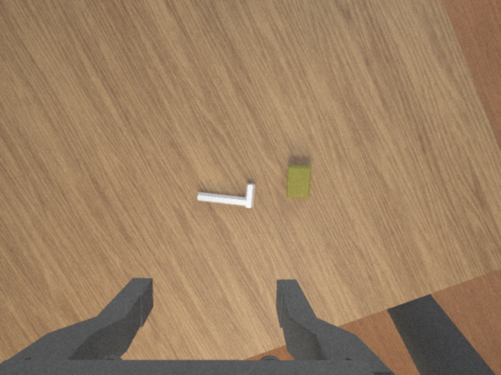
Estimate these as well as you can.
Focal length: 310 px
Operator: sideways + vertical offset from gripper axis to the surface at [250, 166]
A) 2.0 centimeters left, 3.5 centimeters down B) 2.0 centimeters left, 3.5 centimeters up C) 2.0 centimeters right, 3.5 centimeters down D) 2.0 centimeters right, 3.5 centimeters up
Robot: D) 2.0 centimeters right, 3.5 centimeters up
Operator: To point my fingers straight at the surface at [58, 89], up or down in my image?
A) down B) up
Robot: B) up
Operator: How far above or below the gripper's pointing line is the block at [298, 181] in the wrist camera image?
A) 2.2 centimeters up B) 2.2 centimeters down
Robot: A) 2.2 centimeters up
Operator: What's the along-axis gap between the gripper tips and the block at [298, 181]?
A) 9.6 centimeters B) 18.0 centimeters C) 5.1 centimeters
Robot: B) 18.0 centimeters
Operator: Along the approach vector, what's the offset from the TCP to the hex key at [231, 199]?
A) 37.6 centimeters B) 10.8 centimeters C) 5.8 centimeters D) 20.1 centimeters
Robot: D) 20.1 centimeters
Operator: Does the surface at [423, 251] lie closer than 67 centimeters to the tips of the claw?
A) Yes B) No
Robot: A) Yes
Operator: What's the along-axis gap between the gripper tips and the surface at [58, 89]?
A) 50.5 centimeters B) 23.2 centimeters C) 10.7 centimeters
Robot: B) 23.2 centimeters
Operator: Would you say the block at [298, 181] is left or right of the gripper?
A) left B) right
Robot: B) right
